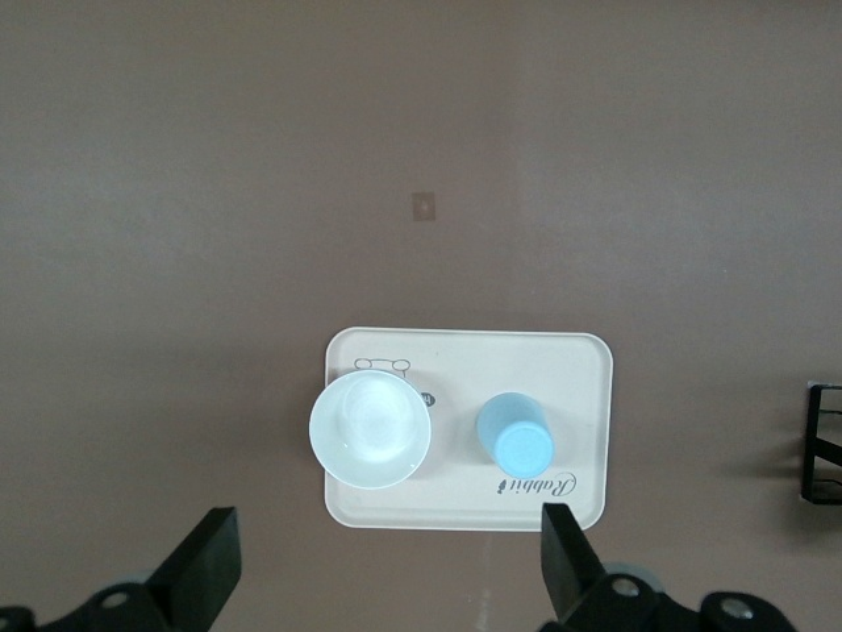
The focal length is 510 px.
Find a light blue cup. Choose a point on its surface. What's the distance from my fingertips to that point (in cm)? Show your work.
Where the fingertips would meet: pixel (393, 514), depth ≈ 16.4 cm
Light blue cup: pixel (516, 437), depth ≈ 47.2 cm
Ahead = object depth − fingertip depth = 47.2 − 16.4 = 30.8 cm
Right of the fingertips ≈ 9.5 cm
Down from the fingertips ≈ 4.5 cm
Distance = √(ahead² + right² + down²) = √(30.8² + 9.5² + 4.5²) = 32.5 cm
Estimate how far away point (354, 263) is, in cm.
54.4
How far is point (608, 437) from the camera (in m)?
0.560
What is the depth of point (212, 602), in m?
0.130
